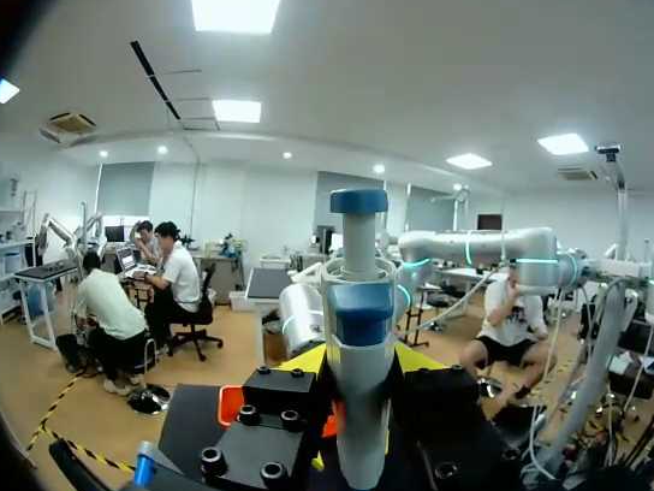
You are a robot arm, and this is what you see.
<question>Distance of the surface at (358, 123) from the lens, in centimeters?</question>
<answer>about 303.8 cm</answer>
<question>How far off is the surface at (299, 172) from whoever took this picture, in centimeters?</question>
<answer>about 538.7 cm</answer>
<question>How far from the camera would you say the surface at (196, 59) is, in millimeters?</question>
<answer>about 1530 mm</answer>
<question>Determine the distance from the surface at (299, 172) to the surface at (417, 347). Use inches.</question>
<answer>about 166.2 in</answer>
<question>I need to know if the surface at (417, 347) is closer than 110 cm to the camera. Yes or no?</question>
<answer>no</answer>
